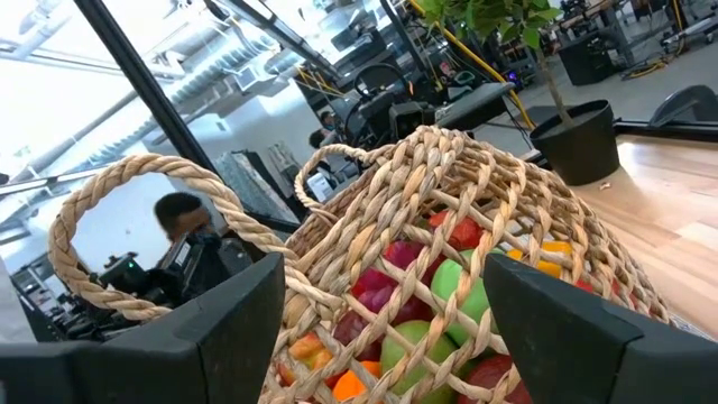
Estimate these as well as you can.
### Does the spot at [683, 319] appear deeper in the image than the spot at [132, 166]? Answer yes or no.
yes

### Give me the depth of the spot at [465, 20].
22.0 in

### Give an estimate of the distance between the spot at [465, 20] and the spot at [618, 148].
13.6 in

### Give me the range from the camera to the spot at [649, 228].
15.5 in

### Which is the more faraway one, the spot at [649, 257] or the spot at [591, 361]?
the spot at [649, 257]

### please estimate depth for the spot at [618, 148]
24.3 in

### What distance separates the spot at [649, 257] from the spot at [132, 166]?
17.6 in

